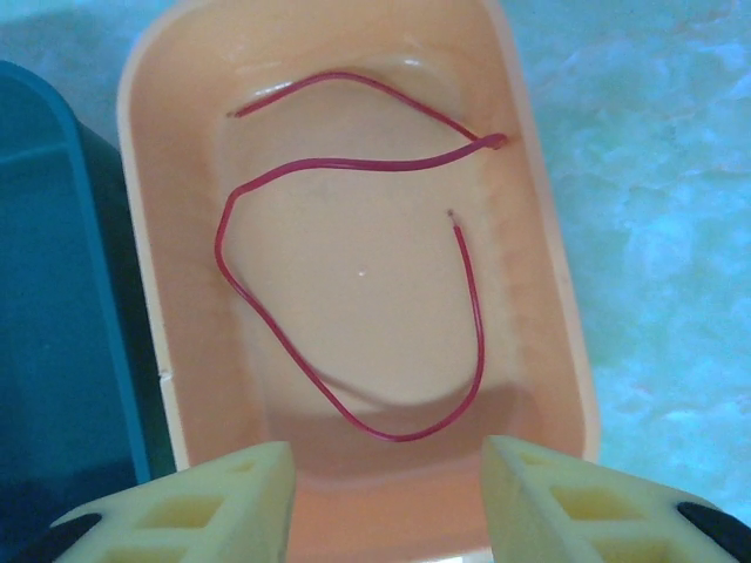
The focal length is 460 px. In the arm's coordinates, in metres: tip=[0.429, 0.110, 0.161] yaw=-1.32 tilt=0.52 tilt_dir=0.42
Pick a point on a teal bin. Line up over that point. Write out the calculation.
Teal bin: at (85, 439)
Going straight down, the gripper lands at: (412, 374)
Offset right in the picture ≈ -0.180 m
Offset up in the picture ≈ -0.033 m
Picture right, in the arm's axes = (cos(yaw), sin(yaw)) = (cos(-1.32), sin(-1.32)) = (0.248, -0.969)
Picture up, in the arm's axes = (-sin(yaw), cos(yaw)) = (0.969, 0.248)
Move = offset right · picture right + offset up · picture up = -0.180 · (0.248, -0.969) + (-0.033) · (0.969, 0.248) = (-0.077, 0.166) m
Target = tip + move = (0.429, 0.110) + (-0.077, 0.166) = (0.352, 0.276) m
Length of the move = √((-0.077)² + 0.166²) = 0.183 m
Lined up to begin with (within 0.02 m)? 0.183 ≥ 0.02, so no
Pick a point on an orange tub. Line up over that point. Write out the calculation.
Orange tub: at (347, 255)
Going straight down, the gripper lands at: (412, 374)
Offset right in the picture ≈ -0.033 m
Offset up in the picture ≈ 0.062 m
Picture right, in the arm's axes = (cos(yaw), sin(yaw)) = (cos(-1.32), sin(-1.32)) = (0.248, -0.969)
Picture up, in the arm's axes = (-sin(yaw), cos(yaw)) = (0.969, 0.248)
Move = offset right · picture right + offset up · picture up = -0.033 · (0.248, -0.969) + 0.062 · (0.969, 0.248) = (0.052, 0.047) m
Target = tip + move = (0.429, 0.110) + (0.052, 0.047) = (0.481, 0.157) m
Length of the move = √(0.052² + 0.047²) = 0.070 m
Lined up to begin with (within 0.02 m)? 0.070 ≥ 0.02, so no
